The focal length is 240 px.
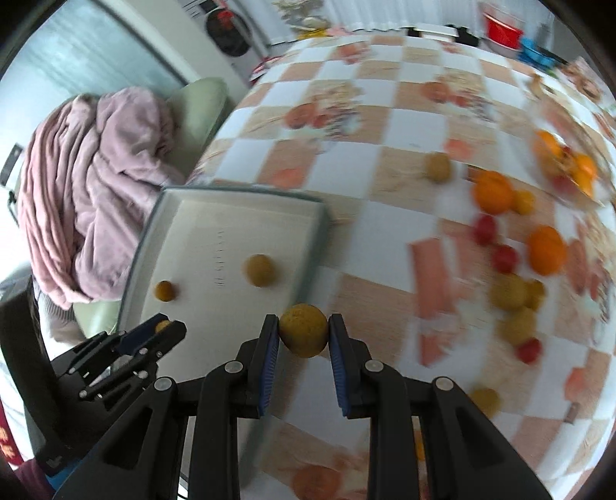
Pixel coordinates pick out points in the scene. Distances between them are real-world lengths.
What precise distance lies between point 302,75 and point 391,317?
35.9 cm

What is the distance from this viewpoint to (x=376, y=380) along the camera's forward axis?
0.067m

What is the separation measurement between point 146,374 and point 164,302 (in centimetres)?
13.5

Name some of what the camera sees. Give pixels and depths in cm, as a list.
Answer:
- larger tan-yellow fruit (303, 330): 10.9 cm
- checked tablecloth (347, 162): 20.9 cm

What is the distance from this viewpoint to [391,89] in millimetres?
219

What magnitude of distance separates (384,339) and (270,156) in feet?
0.719

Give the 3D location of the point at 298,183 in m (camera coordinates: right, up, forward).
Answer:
(-0.003, 0.077, 0.222)

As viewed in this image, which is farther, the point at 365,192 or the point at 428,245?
the point at 365,192

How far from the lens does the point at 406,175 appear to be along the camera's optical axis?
0.600ft

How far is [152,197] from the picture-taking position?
17.63 inches

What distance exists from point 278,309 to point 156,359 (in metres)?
0.106

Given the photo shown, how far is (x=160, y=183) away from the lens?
46.3 centimetres

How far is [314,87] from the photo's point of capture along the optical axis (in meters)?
0.265

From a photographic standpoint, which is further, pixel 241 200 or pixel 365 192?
pixel 241 200

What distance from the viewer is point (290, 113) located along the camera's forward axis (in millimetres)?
261

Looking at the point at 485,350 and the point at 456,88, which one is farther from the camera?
the point at 456,88

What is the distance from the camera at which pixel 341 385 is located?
7.5cm

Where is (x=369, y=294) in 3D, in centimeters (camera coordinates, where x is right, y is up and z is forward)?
(4.9, -2.4, 16.8)
